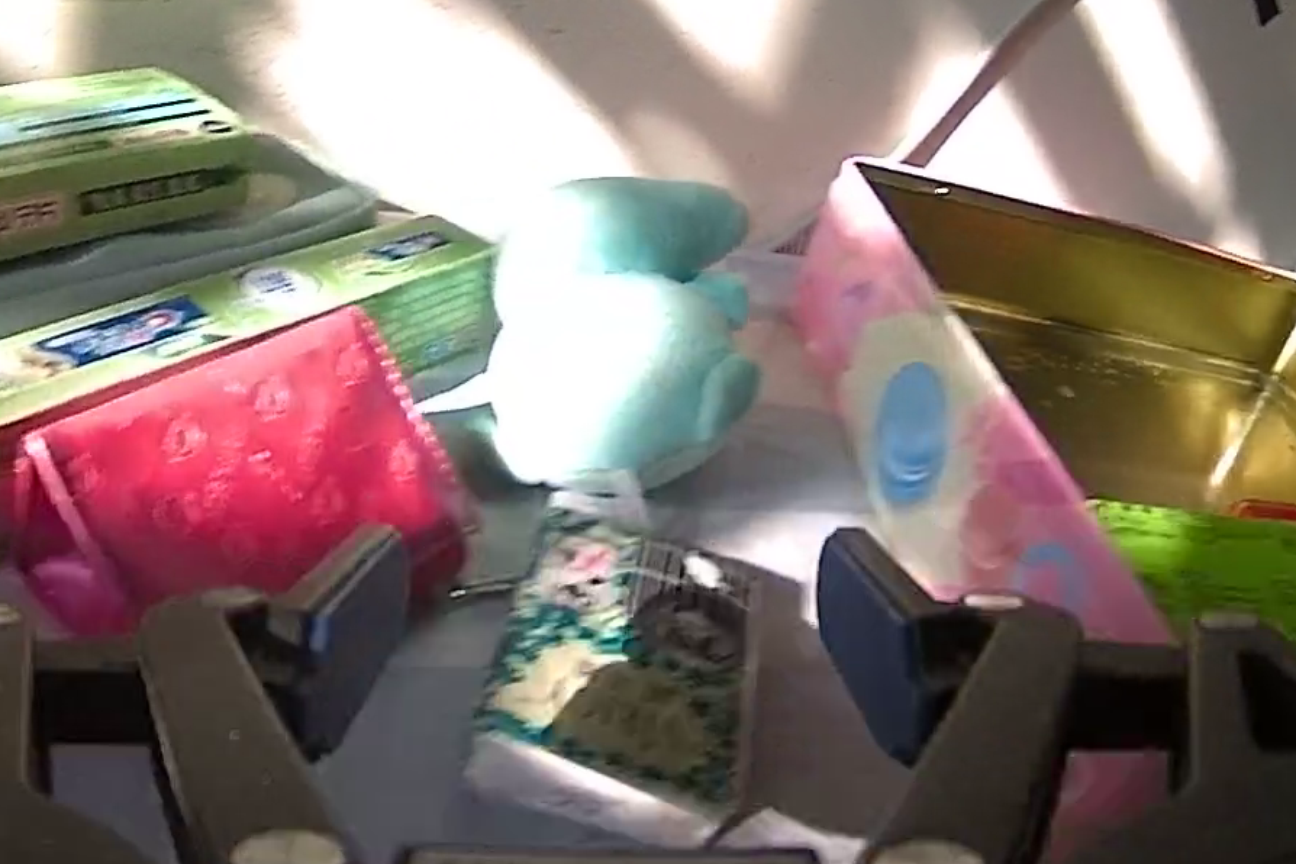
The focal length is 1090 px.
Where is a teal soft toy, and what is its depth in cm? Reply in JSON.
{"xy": [613, 368], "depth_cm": 28.1}
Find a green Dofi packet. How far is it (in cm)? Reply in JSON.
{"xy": [1193, 558], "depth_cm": 28.8}
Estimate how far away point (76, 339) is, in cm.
24.2
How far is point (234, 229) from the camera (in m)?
0.326
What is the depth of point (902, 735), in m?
0.106
